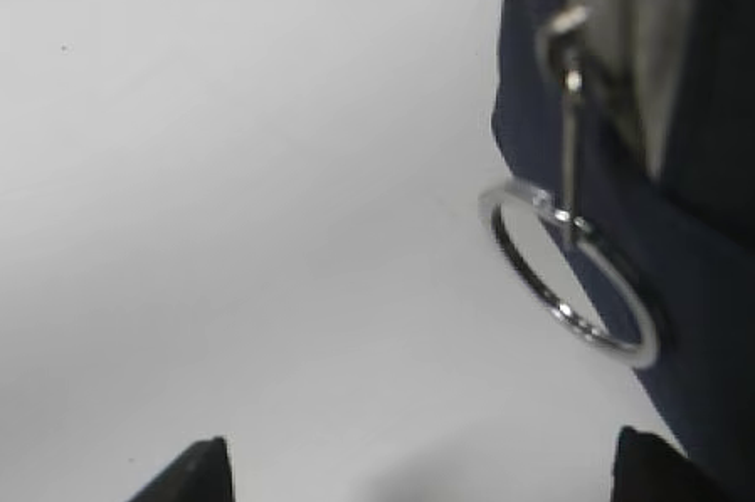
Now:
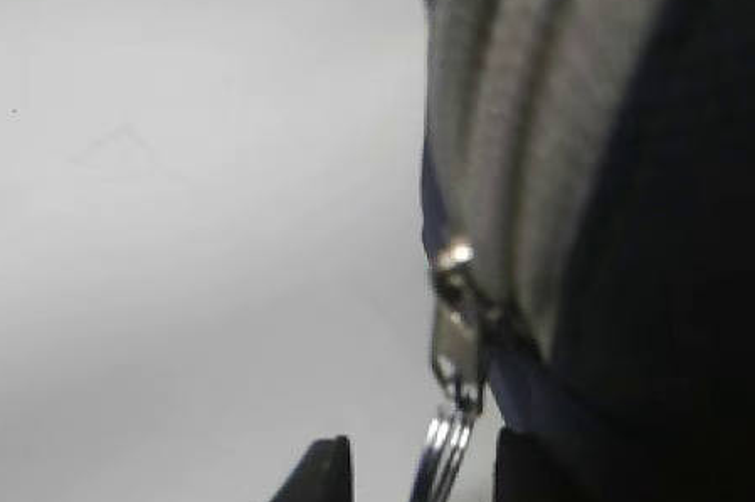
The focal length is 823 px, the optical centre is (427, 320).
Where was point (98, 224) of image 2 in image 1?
[156, 159]
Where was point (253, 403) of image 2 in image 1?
[326, 322]
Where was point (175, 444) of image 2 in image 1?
[253, 366]
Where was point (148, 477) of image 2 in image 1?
[229, 400]
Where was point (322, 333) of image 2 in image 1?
[390, 248]
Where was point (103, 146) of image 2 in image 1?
[154, 83]
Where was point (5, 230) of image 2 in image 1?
[67, 173]
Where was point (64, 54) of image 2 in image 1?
out of view
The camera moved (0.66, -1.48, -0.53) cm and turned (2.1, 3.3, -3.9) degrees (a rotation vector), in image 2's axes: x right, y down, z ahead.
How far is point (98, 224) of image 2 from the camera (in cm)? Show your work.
Match in image 1: (156, 159)
Lens distortion: small
With the camera's turn undone = (156, 159) rotated by (-2.1, -3.3, 3.9) degrees = (115, 167)
Shift in y = 167 - 224 = -57 px
Pixels from centre = 167 - 320 = -153 px
Depth = (focal length * move down - pixels from centre * move ahead) / shift = (823 * (-1.48) - (-153) * (-0.53)) / (-57) = (-1218.04 - 81.09) / (-57) = -1299.13 / (-57) = 22.8 cm
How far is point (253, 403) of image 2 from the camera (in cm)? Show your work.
Match in image 1: (326, 322)
Lens distortion: small
With the camera's turn undone = (326, 322) rotated by (-2.1, -3.3, 3.9) degrees = (277, 344)
Shift in y = 344 - 403 = -59 px
Pixels from centre = 344 - 320 = 24 px
Depth = (focal length * move down - pixels from centre * move ahead) / shift = (823 * (-1.48) - 24 * (-0.53)) / (-59) = (-1218.04 - (-12.72)) / (-59) = -1205.32 / (-59) = 20.4 cm
